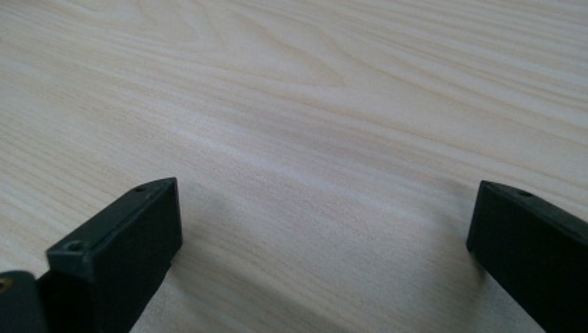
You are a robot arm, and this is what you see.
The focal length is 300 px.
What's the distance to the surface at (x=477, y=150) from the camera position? about 4.5 inches
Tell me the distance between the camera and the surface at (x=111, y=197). about 4.1 inches
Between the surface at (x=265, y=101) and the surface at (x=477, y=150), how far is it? about 3.3 inches
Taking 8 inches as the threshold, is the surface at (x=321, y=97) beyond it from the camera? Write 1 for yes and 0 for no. 0
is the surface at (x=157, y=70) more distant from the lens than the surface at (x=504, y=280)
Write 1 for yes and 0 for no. 1
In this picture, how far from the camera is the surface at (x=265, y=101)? about 4.9 inches
